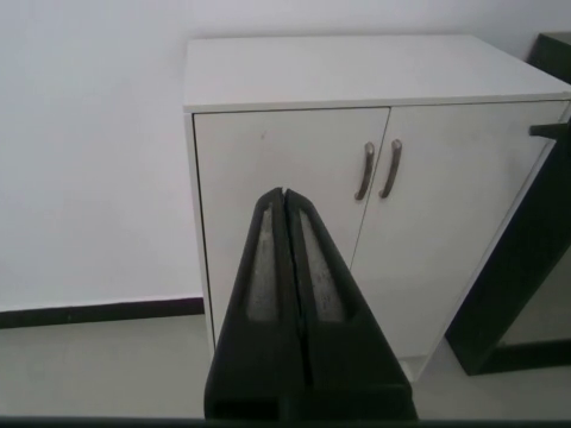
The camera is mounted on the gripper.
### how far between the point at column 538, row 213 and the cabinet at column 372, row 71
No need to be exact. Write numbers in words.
forty-seven centimetres

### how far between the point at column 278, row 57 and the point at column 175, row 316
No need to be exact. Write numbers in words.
seventy-nine centimetres

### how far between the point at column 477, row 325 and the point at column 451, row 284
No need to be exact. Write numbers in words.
thirty centimetres

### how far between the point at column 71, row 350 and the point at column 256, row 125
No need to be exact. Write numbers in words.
eighty-eight centimetres

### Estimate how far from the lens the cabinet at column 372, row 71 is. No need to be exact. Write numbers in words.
fifty-five centimetres

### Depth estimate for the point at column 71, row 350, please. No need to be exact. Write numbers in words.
ninety-eight centimetres

